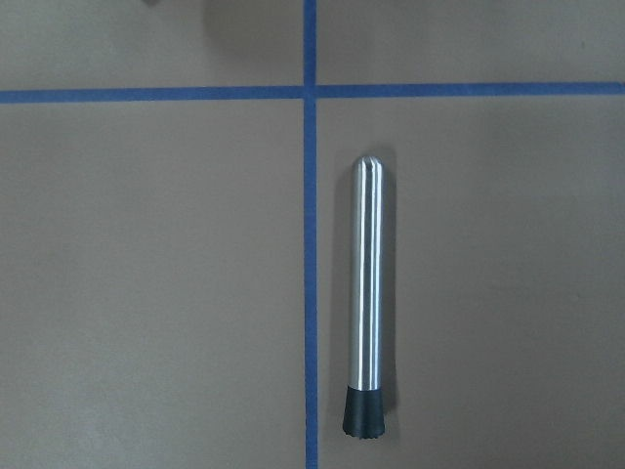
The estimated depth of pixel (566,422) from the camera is 0.356 meters.
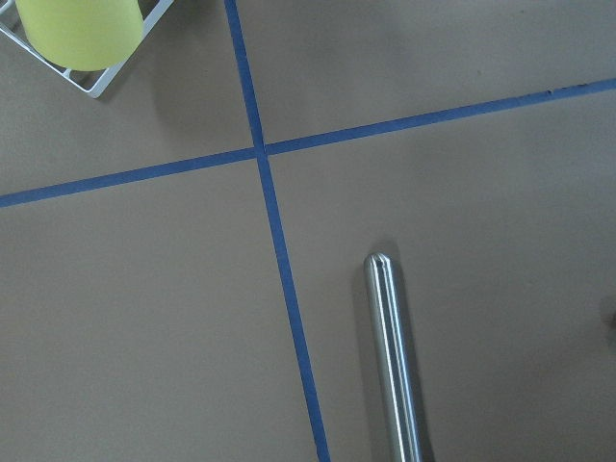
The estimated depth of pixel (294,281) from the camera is 0.380 meters.
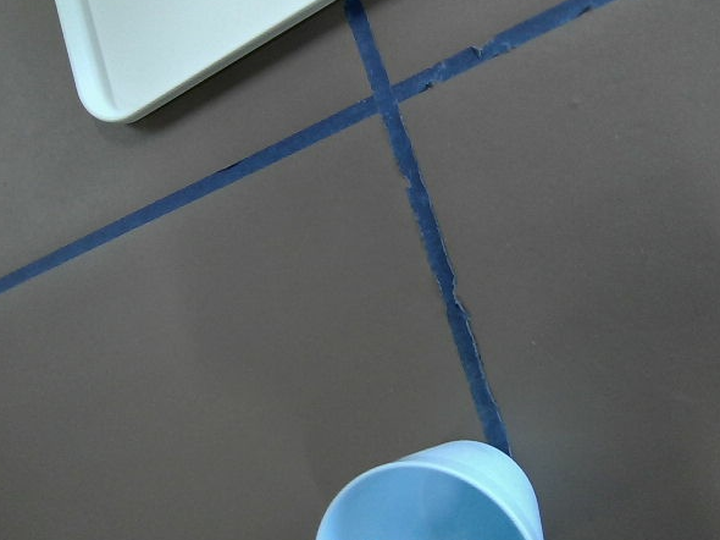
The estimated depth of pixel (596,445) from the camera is 0.239 meters.
